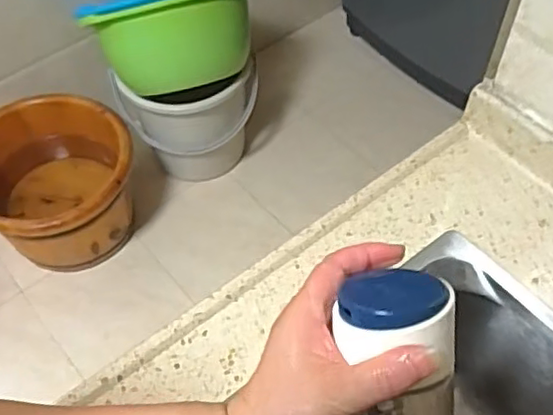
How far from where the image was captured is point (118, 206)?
4.698 feet

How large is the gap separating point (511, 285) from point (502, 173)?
133mm

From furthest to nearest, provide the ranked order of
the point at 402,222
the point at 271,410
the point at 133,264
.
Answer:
the point at 133,264 > the point at 402,222 > the point at 271,410

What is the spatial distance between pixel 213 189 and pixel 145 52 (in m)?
0.42

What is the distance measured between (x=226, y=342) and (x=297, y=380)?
20.7 cm

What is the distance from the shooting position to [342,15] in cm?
208.4

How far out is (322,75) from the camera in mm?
2053

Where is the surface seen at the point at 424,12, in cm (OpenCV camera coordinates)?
(45.1, -58.2, 201.0)

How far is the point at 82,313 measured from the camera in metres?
1.49

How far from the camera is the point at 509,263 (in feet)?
1.81

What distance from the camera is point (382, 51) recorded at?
6.888 ft

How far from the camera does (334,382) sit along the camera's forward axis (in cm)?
30.1

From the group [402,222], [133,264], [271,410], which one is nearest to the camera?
[271,410]

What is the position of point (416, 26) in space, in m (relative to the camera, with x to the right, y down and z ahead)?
(0.433, -0.549, 2.038)

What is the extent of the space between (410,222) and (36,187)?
120.4 cm

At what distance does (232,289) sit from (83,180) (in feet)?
3.72

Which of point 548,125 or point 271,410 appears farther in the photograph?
point 548,125

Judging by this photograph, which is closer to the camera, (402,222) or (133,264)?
(402,222)

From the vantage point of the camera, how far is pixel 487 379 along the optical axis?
2.052 ft

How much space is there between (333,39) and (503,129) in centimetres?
153.3

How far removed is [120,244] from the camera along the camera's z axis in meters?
1.54

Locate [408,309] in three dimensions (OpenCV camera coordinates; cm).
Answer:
(6.5, 5.1, 30.3)
